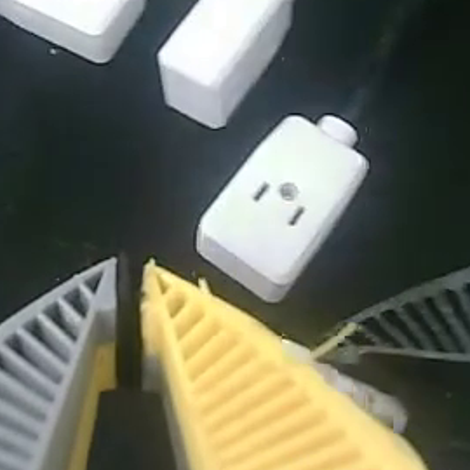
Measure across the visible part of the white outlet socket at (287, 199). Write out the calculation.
Real size ≈ 3.0 cm
Edges: (242, 166), (329, 230)
Apparent size = √((329 - 242)² + (230 - 166)²) = 108 px
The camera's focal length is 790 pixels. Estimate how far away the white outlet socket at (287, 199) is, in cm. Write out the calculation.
Distance from the camera = focal length × real size / apparent size = 790 × 3.0 / 108 = 21.9 cm
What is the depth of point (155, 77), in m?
0.25
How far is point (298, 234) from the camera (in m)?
0.21
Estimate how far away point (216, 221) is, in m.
0.21
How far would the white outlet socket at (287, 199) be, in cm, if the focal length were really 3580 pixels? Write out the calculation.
Distance from the camera = focal length × real size / apparent size = 3580 × 3.0 / 108 = 99.4 cm
